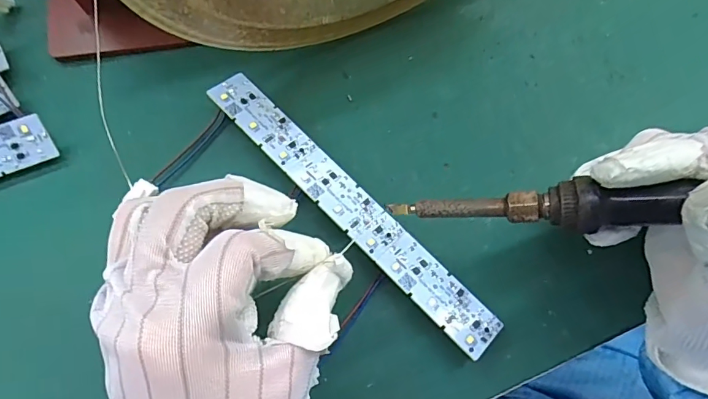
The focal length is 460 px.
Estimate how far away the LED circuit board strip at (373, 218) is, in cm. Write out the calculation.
Opposite edges: (223, 81), (488, 343)
Real size ~ 19.1 cm
Apparent size = sqrt((488 - 223)**2 + (343 - 81)**2) = 373 px
Distance from the camera = focal length * real size / apparent size = 460 * 19.1 / 373 = 23.6 cm
